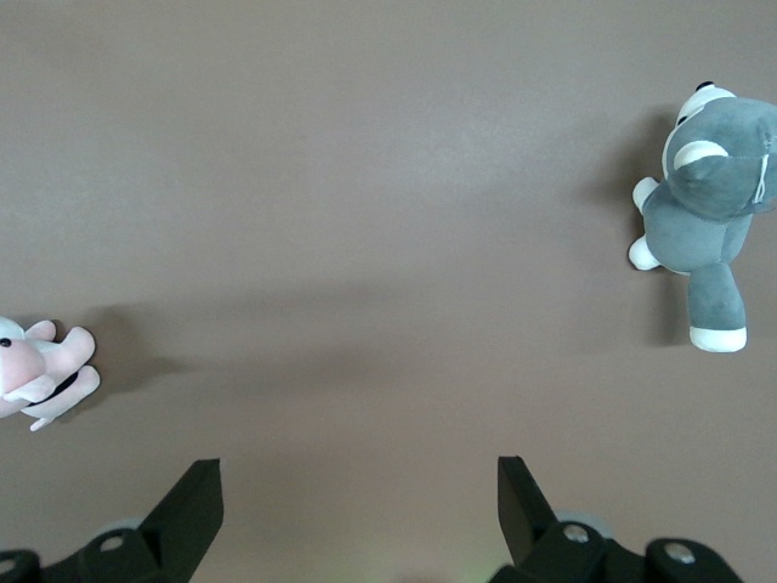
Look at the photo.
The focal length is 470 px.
the toy @ (719, 181) offset from gripper (L/R) (inches) = 12.4 right
the toy @ (719, 181) approach-axis distance ahead of gripper (inches) = 11.0
TCP vertical move in camera frame for the toy @ (719, 181) = up
